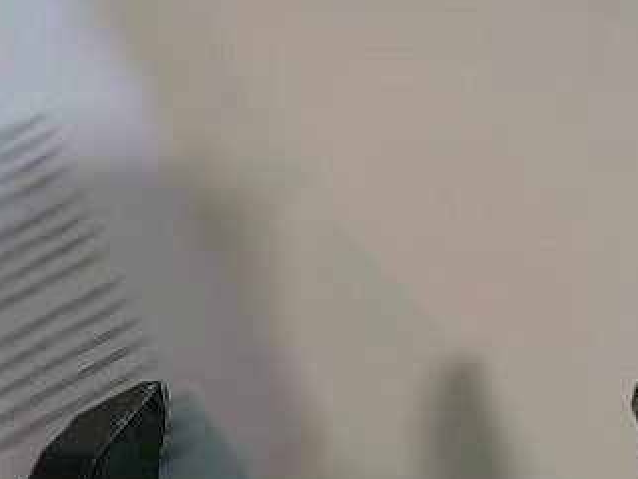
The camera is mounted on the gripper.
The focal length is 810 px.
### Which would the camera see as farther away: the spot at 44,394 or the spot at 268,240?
spot at 268,240

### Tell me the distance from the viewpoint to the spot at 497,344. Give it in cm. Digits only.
14.7

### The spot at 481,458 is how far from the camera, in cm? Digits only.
13.8

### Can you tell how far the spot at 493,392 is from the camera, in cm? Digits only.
14.3

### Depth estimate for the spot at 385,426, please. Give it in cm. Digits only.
13.8

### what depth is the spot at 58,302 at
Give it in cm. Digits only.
13.5

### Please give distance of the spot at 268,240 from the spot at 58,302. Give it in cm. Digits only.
3.8

